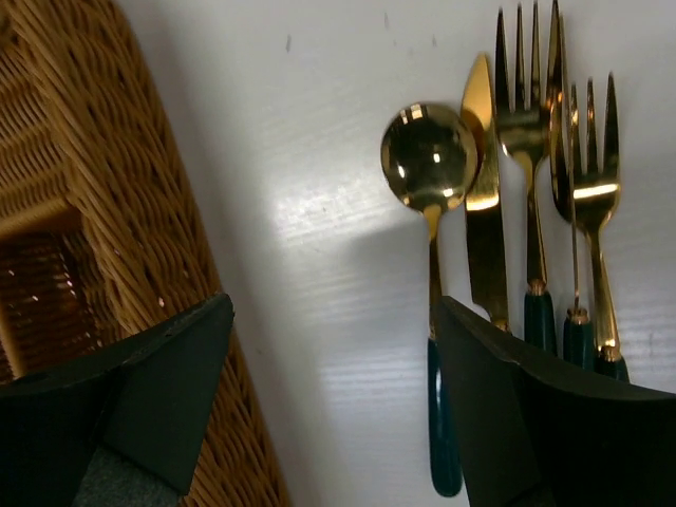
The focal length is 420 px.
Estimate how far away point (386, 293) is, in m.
0.201
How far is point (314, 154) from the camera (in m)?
0.198
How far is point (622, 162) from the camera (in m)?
0.156
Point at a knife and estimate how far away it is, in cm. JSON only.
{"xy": [482, 208], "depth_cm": 17.5}
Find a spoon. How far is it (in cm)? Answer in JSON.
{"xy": [428, 150], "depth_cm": 16.5}
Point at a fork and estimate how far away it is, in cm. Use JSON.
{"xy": [522, 118], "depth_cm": 16.1}
